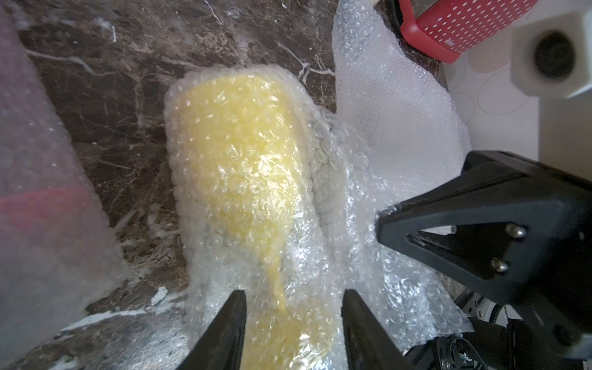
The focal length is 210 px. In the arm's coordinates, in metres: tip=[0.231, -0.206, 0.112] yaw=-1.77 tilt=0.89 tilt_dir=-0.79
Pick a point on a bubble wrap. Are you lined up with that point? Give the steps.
Bubble wrap: at (62, 264)
Spot straight below the gripper: (225, 271)
Offset right in the image ≈ -0.086 m
Offset up in the image ≈ 0.017 m
Image right, in the arm's axes = (cos(yaw), sin(yaw)) = (cos(-1.77), sin(-1.77)) = (-0.198, -0.980)
Image up, in the arm's axes = (-sin(yaw), cos(yaw)) = (0.980, -0.198)
Move = offset right × image right + offset up × image up = -0.086 × (-0.198, -0.980) + 0.017 × (0.980, -0.198) = (0.034, 0.081) m
Goal = tip + move = (0.231, -0.206) + (0.034, 0.081) = (0.265, -0.125) m
Distance to move = √(0.034² + 0.081²) = 0.088 m
Lined up (within 0.02 m)? 0.088 ≥ 0.02, so no
